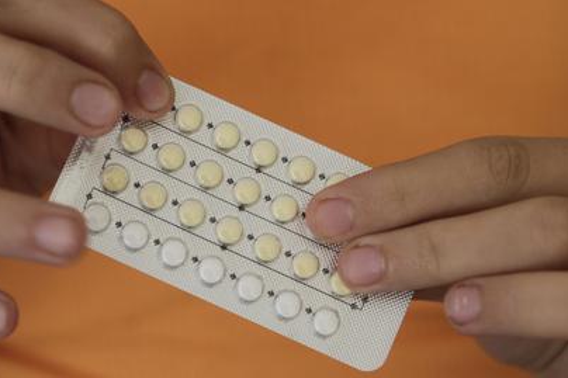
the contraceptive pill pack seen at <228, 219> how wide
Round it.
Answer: About 6 centimeters, judging by the image.
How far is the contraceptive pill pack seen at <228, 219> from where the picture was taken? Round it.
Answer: About 35 centimeters.
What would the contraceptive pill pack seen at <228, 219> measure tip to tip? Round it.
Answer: Probably 9 centimeters.
